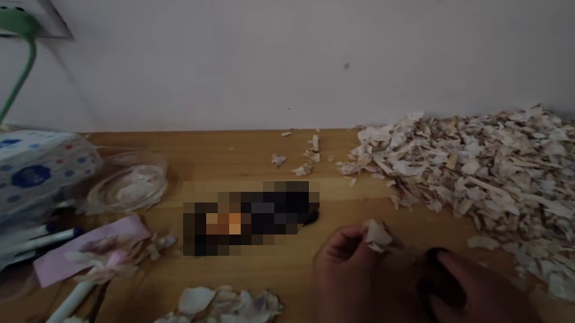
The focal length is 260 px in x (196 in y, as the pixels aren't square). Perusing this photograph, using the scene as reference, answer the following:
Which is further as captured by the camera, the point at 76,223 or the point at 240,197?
the point at 76,223

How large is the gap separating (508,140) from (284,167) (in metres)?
0.402

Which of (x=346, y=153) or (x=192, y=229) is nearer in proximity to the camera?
(x=192, y=229)

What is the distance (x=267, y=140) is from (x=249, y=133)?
4.8cm

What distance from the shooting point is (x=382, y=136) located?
19.36 inches

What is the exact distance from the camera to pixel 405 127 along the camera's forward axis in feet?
1.602

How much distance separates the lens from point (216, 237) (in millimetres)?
390

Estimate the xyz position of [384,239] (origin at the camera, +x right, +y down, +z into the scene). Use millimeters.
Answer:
(105, 105, 300)

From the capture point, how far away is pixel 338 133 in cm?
53.1

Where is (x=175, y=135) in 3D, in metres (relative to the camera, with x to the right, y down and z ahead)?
(-0.215, -0.074, 0.548)

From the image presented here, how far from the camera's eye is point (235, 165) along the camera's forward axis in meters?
0.483

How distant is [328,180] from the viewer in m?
0.448

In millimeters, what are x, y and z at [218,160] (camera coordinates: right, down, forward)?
(-115, -7, 488)

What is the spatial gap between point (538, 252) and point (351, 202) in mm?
250

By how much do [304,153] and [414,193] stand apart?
0.203m

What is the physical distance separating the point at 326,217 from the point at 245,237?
0.112 meters

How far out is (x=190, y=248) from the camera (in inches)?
15.48

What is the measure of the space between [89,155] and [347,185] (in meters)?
0.385

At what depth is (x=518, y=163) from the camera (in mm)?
395

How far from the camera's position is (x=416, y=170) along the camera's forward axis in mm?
432
